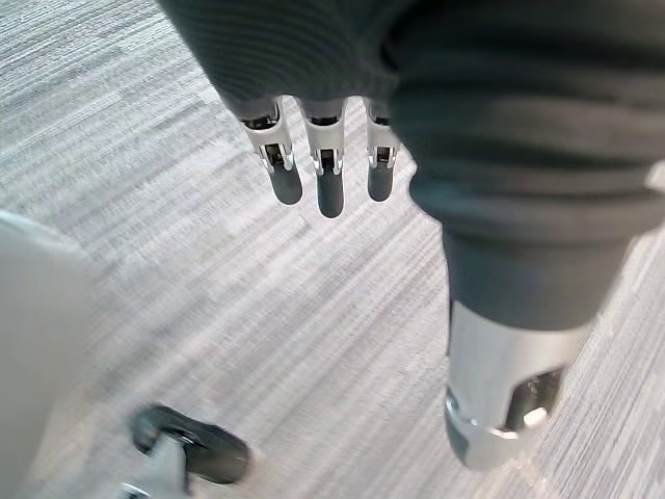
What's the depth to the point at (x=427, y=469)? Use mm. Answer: Close to 586 mm.
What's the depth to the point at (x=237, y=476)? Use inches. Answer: Somewhere near 18.4 in.
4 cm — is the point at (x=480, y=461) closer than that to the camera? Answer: nope
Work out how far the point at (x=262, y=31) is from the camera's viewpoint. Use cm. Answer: About 5.6 cm from the camera.
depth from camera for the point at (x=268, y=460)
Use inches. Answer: It's 19.4 in away.
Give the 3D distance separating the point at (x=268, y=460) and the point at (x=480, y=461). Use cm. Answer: They're about 48.9 cm apart.
